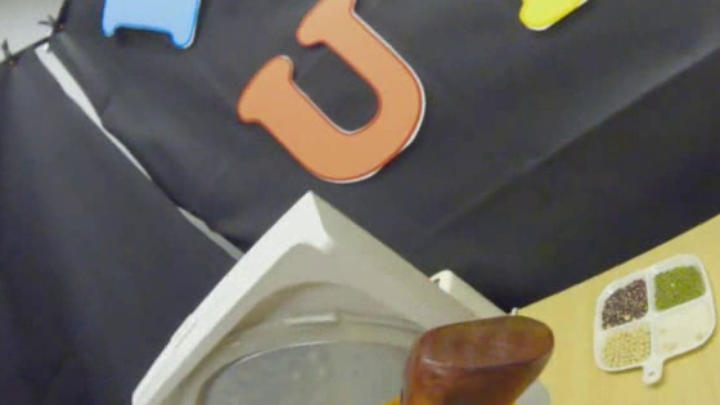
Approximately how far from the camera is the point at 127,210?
69.5 centimetres

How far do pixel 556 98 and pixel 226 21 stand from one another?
1.884ft

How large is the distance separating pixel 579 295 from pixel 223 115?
2.355ft

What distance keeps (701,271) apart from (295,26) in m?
0.722

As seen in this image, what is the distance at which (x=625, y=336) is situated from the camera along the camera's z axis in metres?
0.401

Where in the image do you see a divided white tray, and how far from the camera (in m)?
[655,315], 0.384 m

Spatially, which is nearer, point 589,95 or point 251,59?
point 589,95

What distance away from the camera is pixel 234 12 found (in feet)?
2.115

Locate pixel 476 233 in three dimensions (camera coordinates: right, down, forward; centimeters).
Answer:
(19.0, 5.7, 65.9)

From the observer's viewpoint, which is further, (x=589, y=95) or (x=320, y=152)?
(x=320, y=152)

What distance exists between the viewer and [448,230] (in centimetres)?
67.7

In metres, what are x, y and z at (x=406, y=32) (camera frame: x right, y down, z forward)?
(0.059, -0.288, 0.569)

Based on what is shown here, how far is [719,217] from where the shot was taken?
410 mm

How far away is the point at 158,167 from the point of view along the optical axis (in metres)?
0.833

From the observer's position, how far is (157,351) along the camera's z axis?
741 millimetres

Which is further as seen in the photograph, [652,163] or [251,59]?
[251,59]

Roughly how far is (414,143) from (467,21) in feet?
0.753

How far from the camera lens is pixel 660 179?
0.493 m
